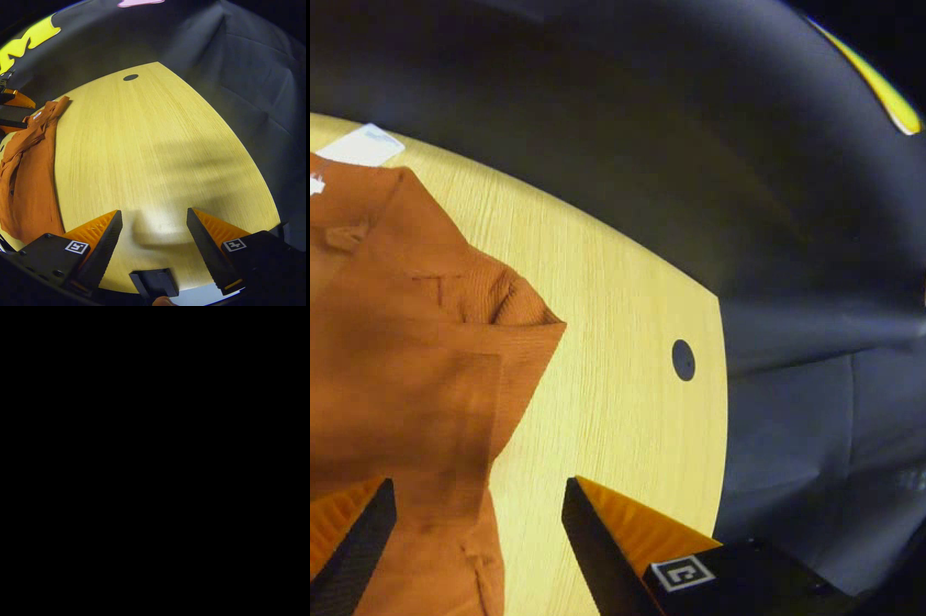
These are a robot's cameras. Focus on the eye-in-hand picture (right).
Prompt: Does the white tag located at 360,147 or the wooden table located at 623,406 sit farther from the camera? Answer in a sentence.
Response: From the camera's viewpoint, the farther of the white tag located at 360,147 and the wooden table located at 623,406 is the wooden table.

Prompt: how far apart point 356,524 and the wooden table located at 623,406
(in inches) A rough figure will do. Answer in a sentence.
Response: distance from point 356,524 to the wooden table located at 623,406 is roughly 11 in

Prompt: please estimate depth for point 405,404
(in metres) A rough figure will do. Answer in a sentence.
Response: Point 405,404 appears at a camera distance of 0.17 m.

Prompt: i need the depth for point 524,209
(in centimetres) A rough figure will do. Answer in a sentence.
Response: The distance between the lens and point 524,209 is 30 cm.

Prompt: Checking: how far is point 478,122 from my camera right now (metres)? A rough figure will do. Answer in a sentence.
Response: Point 478,122 has a depth from the camera of 0.22 m.

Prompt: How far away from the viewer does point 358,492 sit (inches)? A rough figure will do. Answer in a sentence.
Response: Point 358,492 sits 3 in from the camera.

